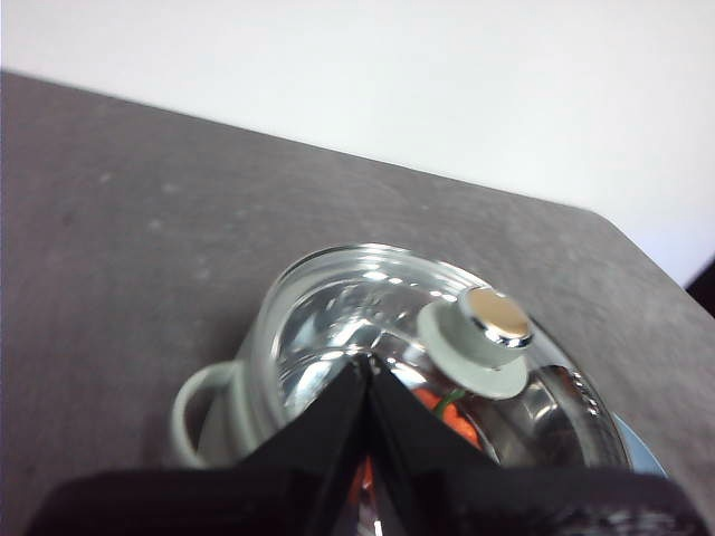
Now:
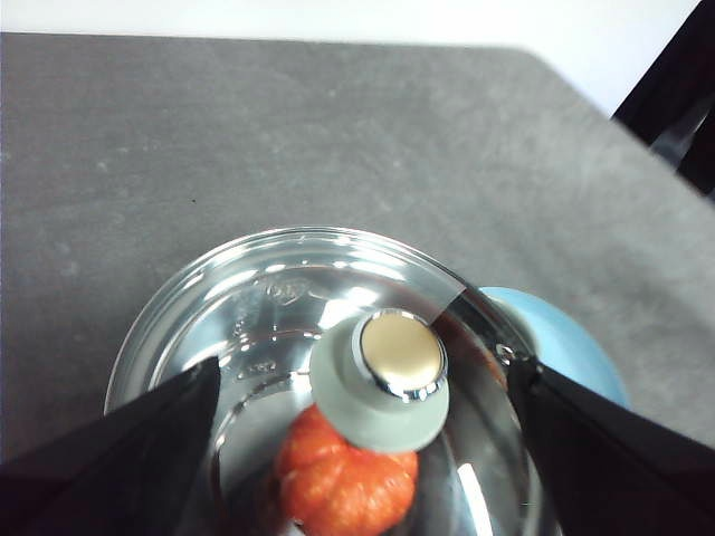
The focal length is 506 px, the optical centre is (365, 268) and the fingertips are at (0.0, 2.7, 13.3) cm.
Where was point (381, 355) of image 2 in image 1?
[481, 311]
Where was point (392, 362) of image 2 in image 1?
[490, 317]
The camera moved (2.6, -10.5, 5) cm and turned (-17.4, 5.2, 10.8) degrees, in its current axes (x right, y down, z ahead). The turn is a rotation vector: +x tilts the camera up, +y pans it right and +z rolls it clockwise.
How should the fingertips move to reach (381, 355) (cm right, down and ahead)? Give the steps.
Match in image 1: (481, 311)
Lens distortion: small
Corrected for the turn = (481, 311) rotated by (17.4, -5.2, -10.8) degrees = (427, 138)
Parallax in y = 138 - 355 = -217 px
Pixels from centre = 138 - 268 = -130 px
Depth = (focal length * move down - pixels from centre * move ahead) / parallax = (506 * (-10.5) - (-130) * 5) / (-217) = (-5313 - (-650)) / (-217) = -4663 / (-217) = 21.5 cm
Right of the camera = (x - centre x) * depth / focal length = (381 - 365) * 21.5 / 506 = 0.7 cm
Down from the camera = (y - centre y) * depth / focal length = (355 - 268) * 21.5 / 506 = 3.7 cm
Offset = (right, down, depth) - fingertips = (0.7, 3.7, 21.5) - (0.0, 2.7, 13.3) = (0.7, 1.0, 8.2) cm
Would closing now pinch that exact spot? no
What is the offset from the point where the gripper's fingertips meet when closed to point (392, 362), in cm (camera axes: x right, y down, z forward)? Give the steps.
Match in image 1: (490, 317)
Lens distortion: small
Corrected for the turn = (490, 317) rotated by (17.4, -5.2, -10.8) degrees = (437, 143)
Parallax in y = 143 - 362 = -219 px
Pixels from centre = 143 - 268 = -125 px
Depth = (focal length * move down - pixels from centre * move ahead) / parallax = (506 * (-10.5) - (-125) * 5) / (-219) = (-5313 - (-625)) / (-219) = -4688 / (-219) = 21.4 cm
Right of the camera = (x - centre x) * depth / focal length = (392 - 365) * 21.4 / 506 = 1.1 cm
Down from the camera = (y - centre y) * depth / focal length = (362 - 268) * 21.4 / 506 = 4.0 cm
Offset = (right, down, depth) - fingertips = (1.1, 4.0, 21.4) - (0.0, 2.7, 13.3) = (1.1, 1.3, 8.1) cm
Would closing now pinch that exact spot? no
